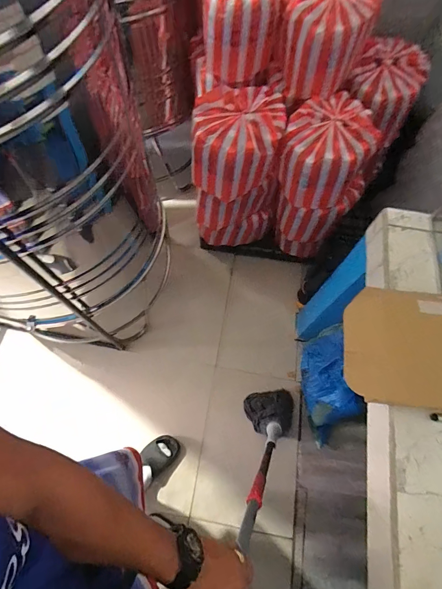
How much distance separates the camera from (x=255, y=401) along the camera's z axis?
137.4 centimetres

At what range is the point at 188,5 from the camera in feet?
3.471

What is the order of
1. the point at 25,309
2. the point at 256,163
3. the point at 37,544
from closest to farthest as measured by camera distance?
the point at 37,544 < the point at 25,309 < the point at 256,163

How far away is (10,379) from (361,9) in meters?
1.831

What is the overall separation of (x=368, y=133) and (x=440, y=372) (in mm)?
741

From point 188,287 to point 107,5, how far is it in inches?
44.23

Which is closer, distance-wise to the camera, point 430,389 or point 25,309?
point 430,389

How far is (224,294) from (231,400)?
0.512 m

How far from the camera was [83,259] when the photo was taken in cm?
139.2

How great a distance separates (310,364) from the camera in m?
1.234

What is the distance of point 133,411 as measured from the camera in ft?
4.654

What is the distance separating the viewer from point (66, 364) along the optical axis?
4.886 feet

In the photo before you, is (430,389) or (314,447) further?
(314,447)

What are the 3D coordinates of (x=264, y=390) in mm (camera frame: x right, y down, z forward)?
(188, 423, 1406)

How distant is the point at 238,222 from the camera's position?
1.365 m

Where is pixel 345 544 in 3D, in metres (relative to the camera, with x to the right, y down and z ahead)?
(0.466, 0.943, 1.211)

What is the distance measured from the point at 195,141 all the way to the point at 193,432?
1.129 metres

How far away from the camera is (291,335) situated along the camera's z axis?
1.515 m

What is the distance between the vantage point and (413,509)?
0.580 metres

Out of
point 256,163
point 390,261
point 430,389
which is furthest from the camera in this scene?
point 256,163

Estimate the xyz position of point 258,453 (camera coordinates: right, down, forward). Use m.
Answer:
(0.147, 0.642, 1.292)

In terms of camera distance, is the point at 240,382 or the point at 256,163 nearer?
the point at 256,163

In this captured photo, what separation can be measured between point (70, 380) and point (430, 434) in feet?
4.542
